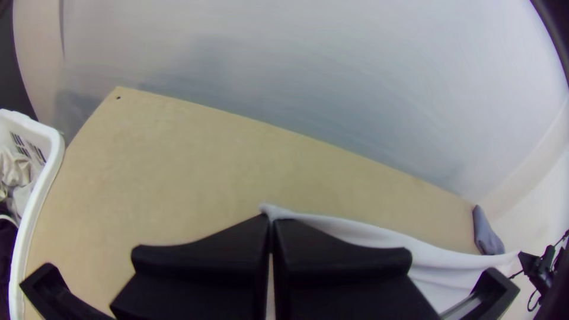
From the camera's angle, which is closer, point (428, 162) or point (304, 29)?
point (304, 29)

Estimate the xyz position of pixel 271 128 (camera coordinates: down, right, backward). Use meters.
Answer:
(-0.052, 0.001, -0.296)

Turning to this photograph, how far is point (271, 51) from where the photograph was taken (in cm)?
32.6

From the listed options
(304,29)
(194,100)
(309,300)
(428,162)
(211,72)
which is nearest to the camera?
(309,300)

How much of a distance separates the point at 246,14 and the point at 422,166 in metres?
0.623

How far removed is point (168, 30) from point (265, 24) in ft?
0.612

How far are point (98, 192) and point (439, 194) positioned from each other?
63.6 cm

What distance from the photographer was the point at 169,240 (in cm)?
16.5

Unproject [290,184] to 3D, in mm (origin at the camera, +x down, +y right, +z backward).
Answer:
(25, 25, -248)

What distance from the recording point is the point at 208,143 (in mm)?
245

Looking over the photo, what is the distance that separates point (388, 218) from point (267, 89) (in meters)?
0.322

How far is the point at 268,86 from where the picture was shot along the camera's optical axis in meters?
0.384

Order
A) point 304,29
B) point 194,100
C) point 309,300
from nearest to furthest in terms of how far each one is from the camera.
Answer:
1. point 309,300
2. point 304,29
3. point 194,100

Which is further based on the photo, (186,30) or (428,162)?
(428,162)

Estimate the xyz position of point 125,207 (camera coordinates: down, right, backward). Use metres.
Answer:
(0.044, -0.144, -0.164)

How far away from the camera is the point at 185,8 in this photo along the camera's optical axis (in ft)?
0.857

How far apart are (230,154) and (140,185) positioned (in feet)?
0.368

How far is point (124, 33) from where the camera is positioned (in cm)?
28.3

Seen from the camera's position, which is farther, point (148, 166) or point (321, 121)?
point (321, 121)

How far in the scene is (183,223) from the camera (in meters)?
0.179

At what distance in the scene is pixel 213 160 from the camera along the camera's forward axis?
0.762ft

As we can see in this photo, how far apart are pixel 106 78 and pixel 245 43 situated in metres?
0.377

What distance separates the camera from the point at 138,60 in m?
0.337
